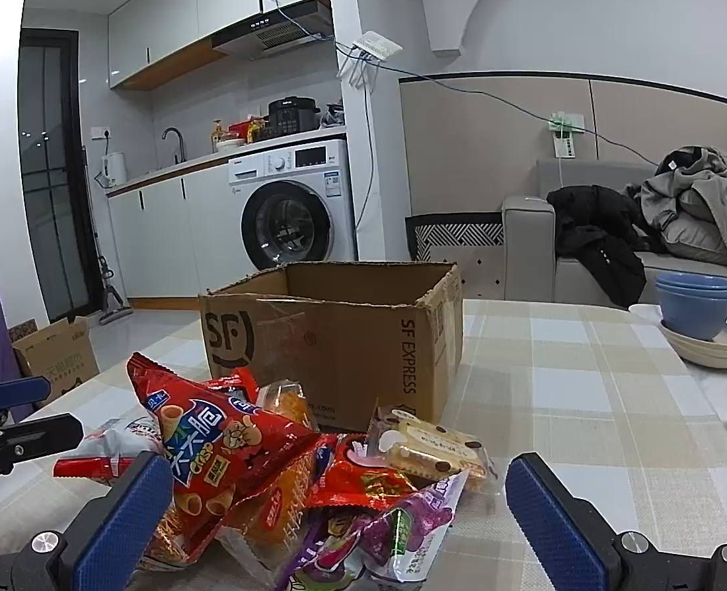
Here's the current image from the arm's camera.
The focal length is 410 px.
the surface at column 116, row 182 z-depth = 2.50 m.
how much farther the surface at column 375, row 110 is than the surface at column 521, row 375 = 1.46 m.
range to the surface at column 351, row 93 = 1.78 m.
